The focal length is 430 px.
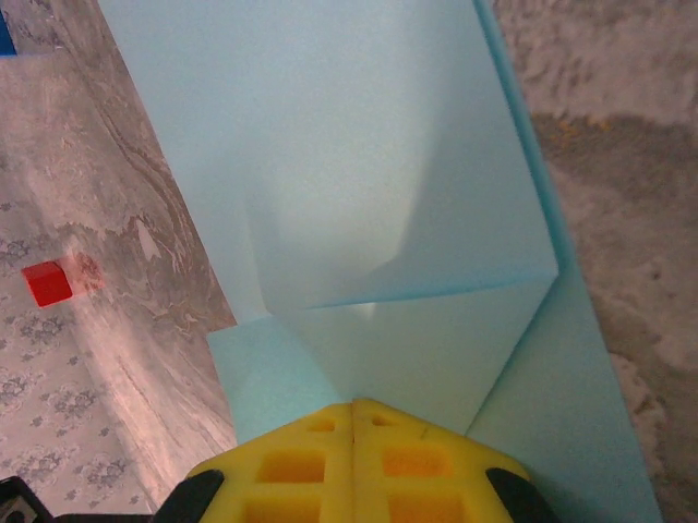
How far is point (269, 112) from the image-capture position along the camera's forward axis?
0.082 metres

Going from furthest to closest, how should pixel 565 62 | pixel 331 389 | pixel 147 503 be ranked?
pixel 147 503, pixel 331 389, pixel 565 62

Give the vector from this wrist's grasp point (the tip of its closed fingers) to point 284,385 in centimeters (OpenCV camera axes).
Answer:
(-2.0, -0.1, 2.6)

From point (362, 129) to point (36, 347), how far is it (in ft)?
2.251

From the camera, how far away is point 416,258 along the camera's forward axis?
67mm

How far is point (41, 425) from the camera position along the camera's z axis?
22.71 inches

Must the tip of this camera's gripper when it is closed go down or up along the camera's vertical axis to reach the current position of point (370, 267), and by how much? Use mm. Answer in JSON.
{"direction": "up", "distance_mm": 34}

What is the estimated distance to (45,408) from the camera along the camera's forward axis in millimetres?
580

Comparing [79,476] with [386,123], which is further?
[79,476]

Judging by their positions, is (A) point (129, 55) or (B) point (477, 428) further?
(A) point (129, 55)

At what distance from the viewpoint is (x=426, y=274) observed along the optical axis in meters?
0.066

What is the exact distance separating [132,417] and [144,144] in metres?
0.362

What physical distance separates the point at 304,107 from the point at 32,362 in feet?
2.227

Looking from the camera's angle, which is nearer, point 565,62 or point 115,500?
point 565,62

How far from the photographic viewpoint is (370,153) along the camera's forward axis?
66mm

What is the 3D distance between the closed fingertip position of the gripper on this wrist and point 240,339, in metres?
0.054

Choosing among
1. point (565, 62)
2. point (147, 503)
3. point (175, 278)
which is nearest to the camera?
point (565, 62)

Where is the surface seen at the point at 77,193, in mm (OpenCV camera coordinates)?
(-156, -39, 241)

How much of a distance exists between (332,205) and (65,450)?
0.704 metres

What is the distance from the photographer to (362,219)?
0.073 metres

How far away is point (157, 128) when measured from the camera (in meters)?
0.124

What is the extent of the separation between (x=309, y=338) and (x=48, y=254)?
49.7 cm

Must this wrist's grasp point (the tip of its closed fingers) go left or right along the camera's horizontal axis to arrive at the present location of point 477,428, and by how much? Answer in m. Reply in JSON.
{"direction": "right", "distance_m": 0.020}

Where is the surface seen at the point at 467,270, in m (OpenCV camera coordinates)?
(0.017, 0.001, 0.060)

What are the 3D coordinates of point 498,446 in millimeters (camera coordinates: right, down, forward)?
(24, 29, 67)

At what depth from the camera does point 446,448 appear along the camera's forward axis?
70 mm

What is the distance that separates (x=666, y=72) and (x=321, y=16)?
0.047m
